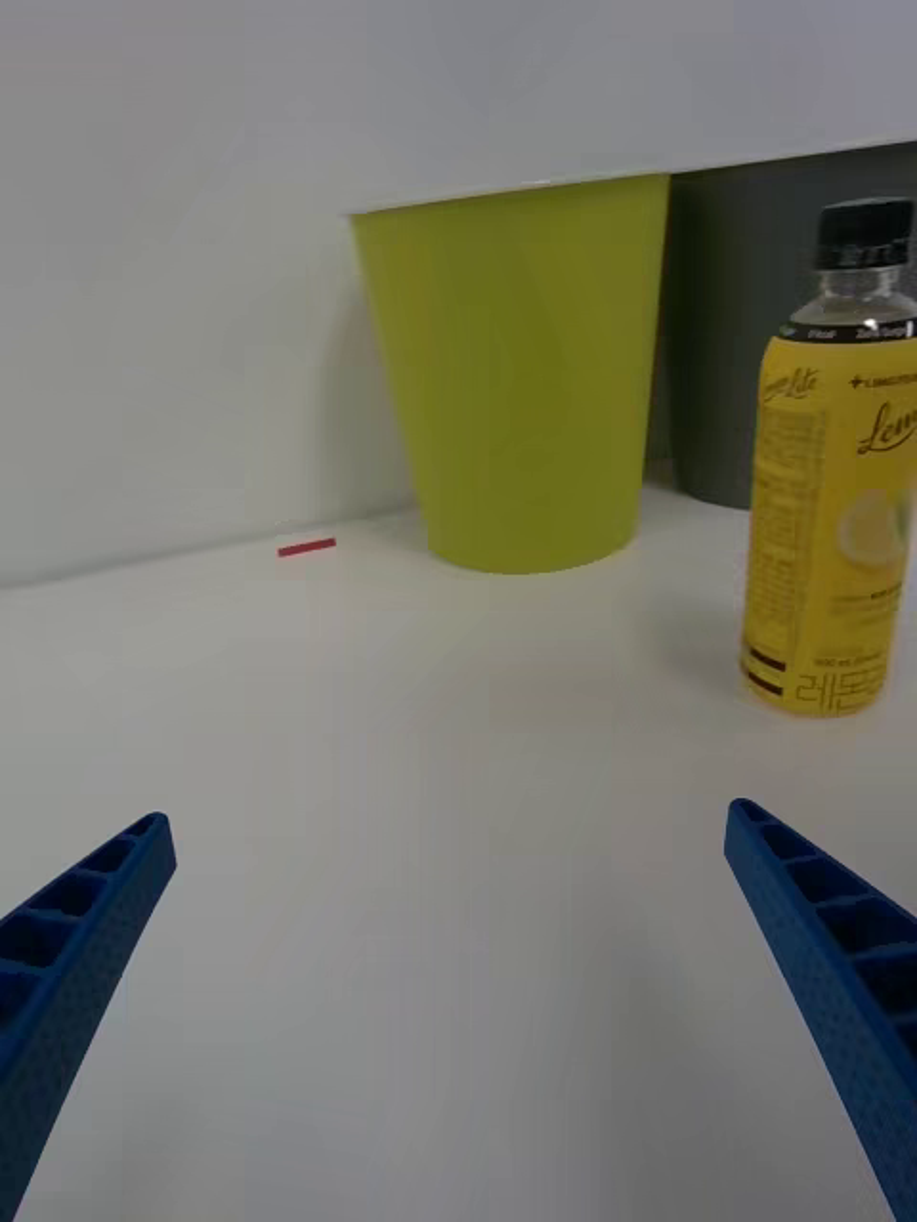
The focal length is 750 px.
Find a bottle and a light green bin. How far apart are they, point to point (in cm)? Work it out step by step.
Bottle: pixel (835, 447), depth ~ 28.0 cm
Light green bin: pixel (520, 367), depth ~ 43.4 cm
Offset in the image plane ~ 13.3 cm
Depth offset = 43.4 - 28.0 = 15.4 cm
Distance = sqrt(offset in the image plane**2 + depth offset**2) = sqrt(13.3**2 + 15.4**2) = 20.3 cm
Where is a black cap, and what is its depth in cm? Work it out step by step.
Pixel: (851, 235)
Edge pixels: (862, 198), (865, 267)
Span in pixels = sqrt((865 - 862)**2 + (267 - 198)**2) = 69 px
Actual span ~ 2.3 cm
Distance = focal length * actual span / span in pixels = 750 * 2.3 / 69 = 25.0 cm
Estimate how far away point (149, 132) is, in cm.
48.9
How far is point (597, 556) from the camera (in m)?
0.508
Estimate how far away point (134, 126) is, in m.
0.486
